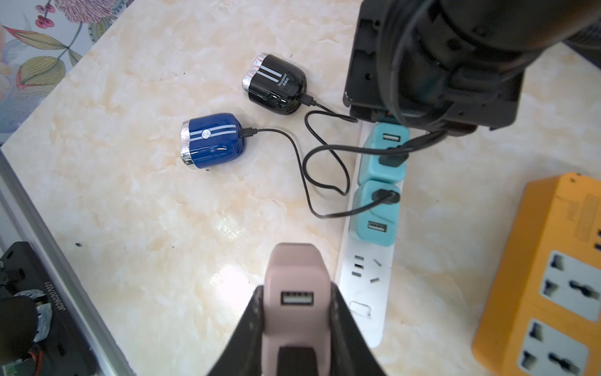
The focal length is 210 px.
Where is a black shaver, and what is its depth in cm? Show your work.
Location: (277, 84)
Endpoints: (248, 71), (300, 96)
Apparent span = √((300 − 248)² + (96 − 71)²) = 58 px
Physical span ≈ 6.8 cm
Distance from the camera = focal length × physical span / apparent span = 210 × 6.8 / 58 = 24.6 cm
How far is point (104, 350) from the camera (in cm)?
22.8
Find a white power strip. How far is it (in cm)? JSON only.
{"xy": [367, 276], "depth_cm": 17.7}
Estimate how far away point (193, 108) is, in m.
0.283
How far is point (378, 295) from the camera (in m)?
0.173
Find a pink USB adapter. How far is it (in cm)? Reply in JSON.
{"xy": [294, 270], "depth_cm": 8.1}
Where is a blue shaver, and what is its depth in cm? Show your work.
Location: (211, 140)
Endpoints: (181, 147), (240, 134)
Apparent span = √((240 − 181)² + (147 − 134)²) = 60 px
Physical span ≈ 6.6 cm
Distance from the camera = focal length × physical span / apparent span = 210 × 6.6 / 60 = 23.1 cm
